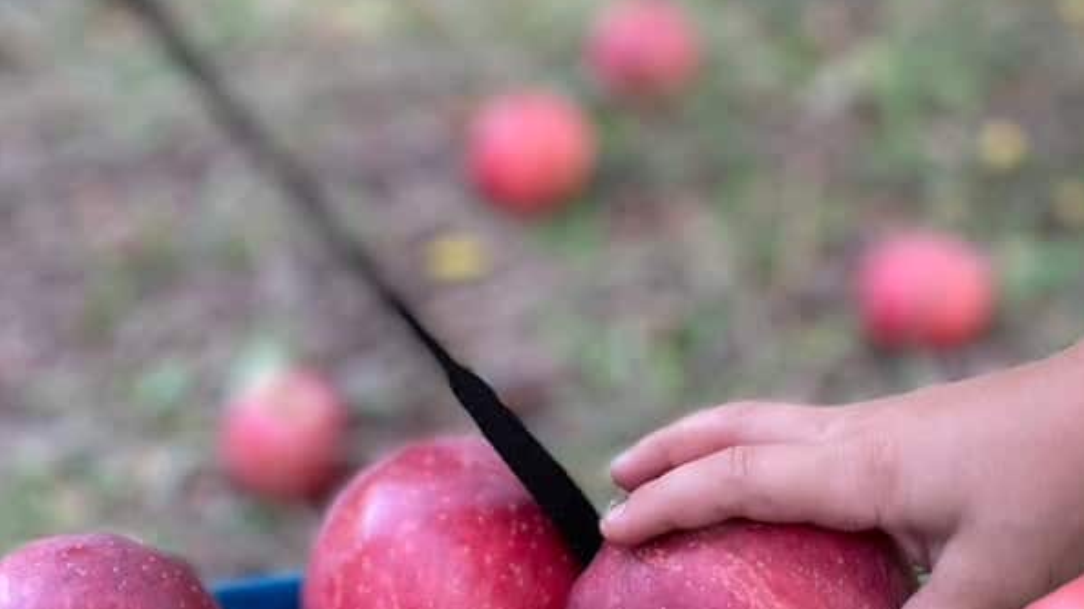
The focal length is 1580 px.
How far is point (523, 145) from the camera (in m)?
0.93
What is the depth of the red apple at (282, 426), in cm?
76.5
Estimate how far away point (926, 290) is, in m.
0.81
